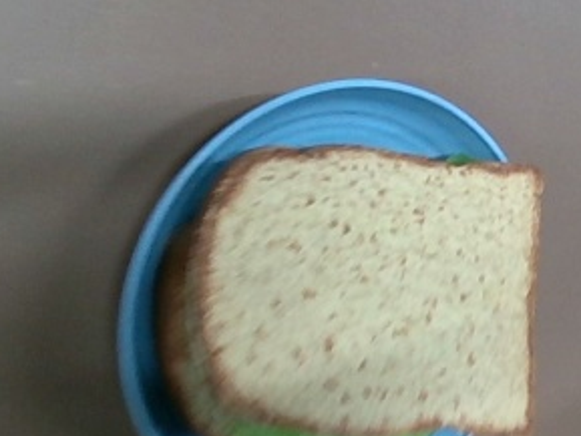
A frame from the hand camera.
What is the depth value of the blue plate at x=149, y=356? I'd say 31.4 cm.
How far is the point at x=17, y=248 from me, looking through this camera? It's about 29.3 cm away.
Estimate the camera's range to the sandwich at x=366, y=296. Depth: 27.3 cm.
